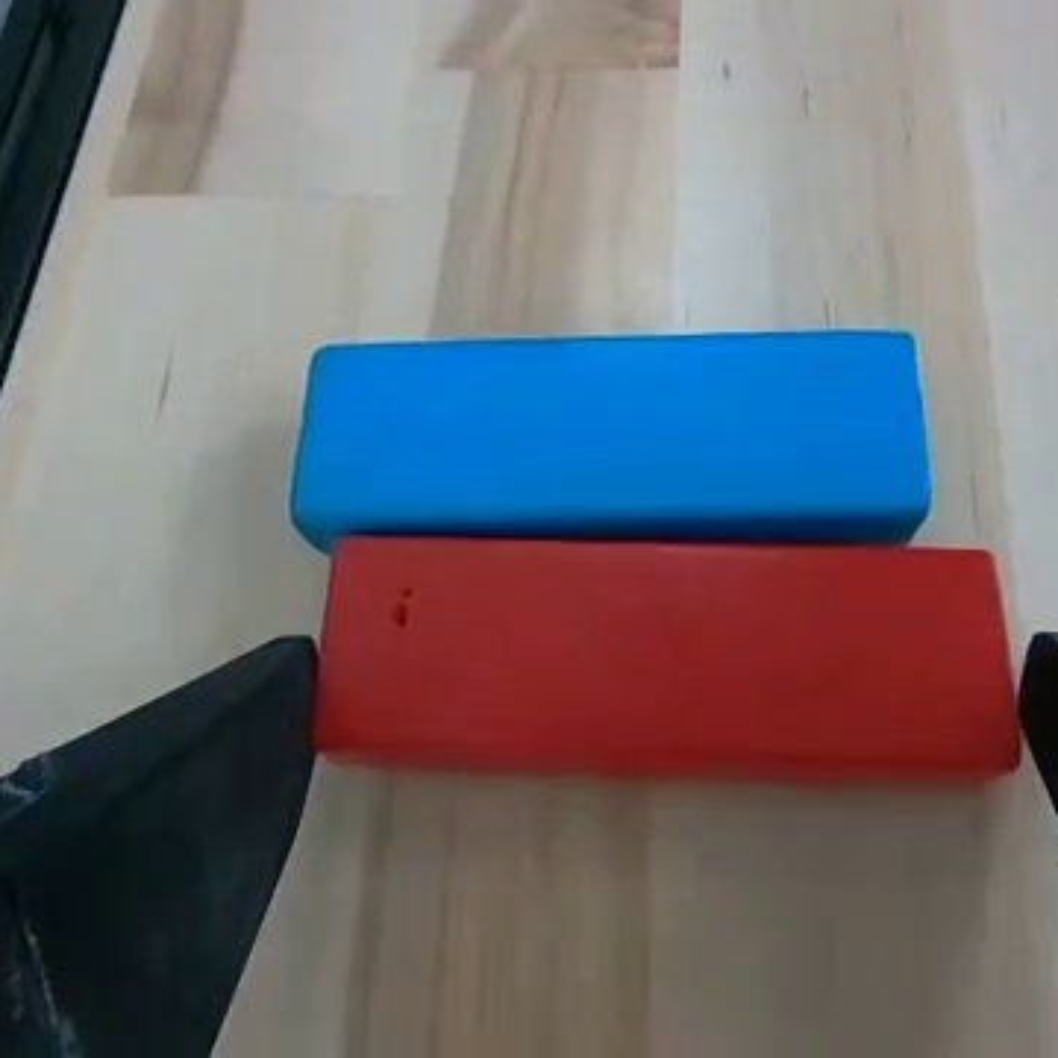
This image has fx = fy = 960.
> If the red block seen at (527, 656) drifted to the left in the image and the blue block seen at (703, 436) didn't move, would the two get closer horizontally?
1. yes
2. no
2.
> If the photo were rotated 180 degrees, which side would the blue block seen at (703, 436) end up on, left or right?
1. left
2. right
1.
